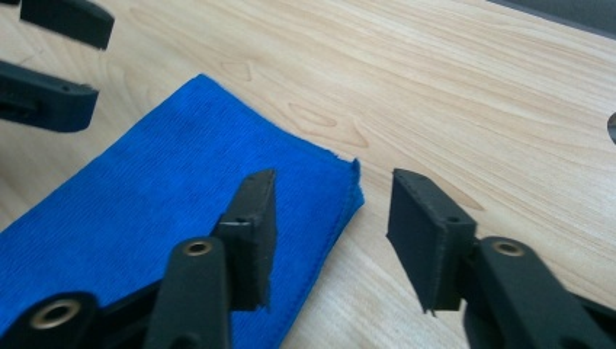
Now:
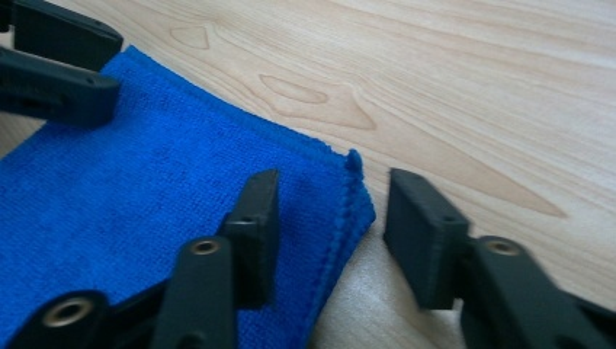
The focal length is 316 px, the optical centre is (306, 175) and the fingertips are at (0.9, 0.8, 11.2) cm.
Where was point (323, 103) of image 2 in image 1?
[332, 127]
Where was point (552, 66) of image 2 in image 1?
[490, 113]
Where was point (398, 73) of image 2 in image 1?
[386, 109]
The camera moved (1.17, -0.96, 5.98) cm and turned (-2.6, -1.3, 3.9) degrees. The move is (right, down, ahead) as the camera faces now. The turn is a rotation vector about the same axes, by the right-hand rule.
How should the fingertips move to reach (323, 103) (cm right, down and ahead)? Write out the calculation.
Same point in image 1: (332, 127)
Lens distortion: small
Without the rotation = (332, 127) rotated by (2.6, 1.3, -3.9) degrees = (336, 110)
Shift in x = 336 − 323 = 13 px
Pixels from centre = 336 − 306 = 30 px
Depth = (focal length × move right − pixels from centre × move ahead) ÷ shift = (316 × 1.17 − 30 × 5.98) ÷ 13 = (369.72 − 179.4) ÷ 13 = 190.32 ÷ 13 = 14.6 cm
Right of the camera = (x − centre x) × depth ÷ focal length = (323 − 306) × 14.6 ÷ 316 = 0.8 cm
Down from the camera = (y − centre y) × depth ÷ focal length = (103 − 175) × 14.6 ÷ 316 = -3.3 cm
From the fingertips = (right, down, depth) − fingertips = (0.8, -3.3, 14.6) − (0.9, 0.8, 11.2) = (-0.1, -4.1, 3.4) cm
Between the fingers? no
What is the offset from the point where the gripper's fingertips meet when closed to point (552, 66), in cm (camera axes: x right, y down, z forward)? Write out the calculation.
Same point in image 1: (490, 113)
Lens distortion: small
Without the rotation = (490, 113) rotated by (2.6, 1.3, -3.9) degrees = (497, 84)
Shift in x = 497 − 552 = -55 px
Pixels from centre = 497 − 306 = 191 px
Depth = (focal length × move right − pixels from centre × move ahead) ÷ shift = (316 × 1.17 − 191 × 5.98) ÷ (-55) = (369.72 − 1142.18) ÷ (-55) = -772.46 ÷ (-55) = 14.0 cm
Right of the camera = (x − centre x) × depth ÷ focal length = (552 − 306) × 14.0 ÷ 316 = 10.9 cm
Down from the camera = (y − centre y) × depth ÷ focal length = (66 − 175) × 14.0 ÷ 316 = -4.8 cm
From the fingertips = (right, down, depth) − fingertips = (10.9, -4.8, 14.0) − (0.9, 0.8, 11.2) = (10.0, -5.6, 2.8) cm
Between the fingers? no
